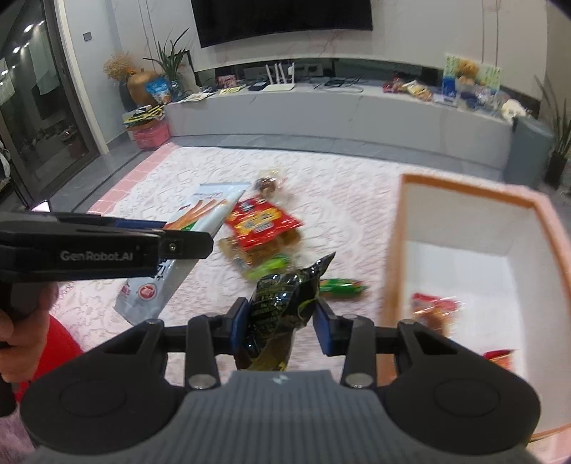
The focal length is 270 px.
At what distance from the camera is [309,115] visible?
151.5 cm

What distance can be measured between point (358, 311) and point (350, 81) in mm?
1705

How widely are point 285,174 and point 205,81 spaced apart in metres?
1.898

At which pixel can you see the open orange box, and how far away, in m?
(464, 195), 0.284 m

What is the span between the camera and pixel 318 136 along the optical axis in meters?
1.593

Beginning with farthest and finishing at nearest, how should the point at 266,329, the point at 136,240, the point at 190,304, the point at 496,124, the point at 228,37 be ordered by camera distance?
the point at 228,37
the point at 496,124
the point at 190,304
the point at 266,329
the point at 136,240

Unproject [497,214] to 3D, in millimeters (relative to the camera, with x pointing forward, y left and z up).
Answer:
(278, -296, 37)

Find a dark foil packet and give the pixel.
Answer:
[282, 303]

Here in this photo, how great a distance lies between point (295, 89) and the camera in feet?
4.800

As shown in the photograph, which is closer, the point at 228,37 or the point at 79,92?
the point at 228,37

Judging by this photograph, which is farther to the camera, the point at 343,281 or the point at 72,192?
the point at 72,192

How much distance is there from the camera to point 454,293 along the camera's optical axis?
11.77 inches

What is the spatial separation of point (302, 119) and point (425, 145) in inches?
30.20

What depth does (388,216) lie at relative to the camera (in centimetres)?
42.3

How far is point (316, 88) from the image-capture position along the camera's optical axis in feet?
4.713

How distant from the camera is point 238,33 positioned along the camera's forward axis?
53.94 inches

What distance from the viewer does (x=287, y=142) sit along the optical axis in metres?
1.611

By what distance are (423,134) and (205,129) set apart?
5.038ft

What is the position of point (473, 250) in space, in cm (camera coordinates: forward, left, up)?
(33.4, -29.4, -1.4)
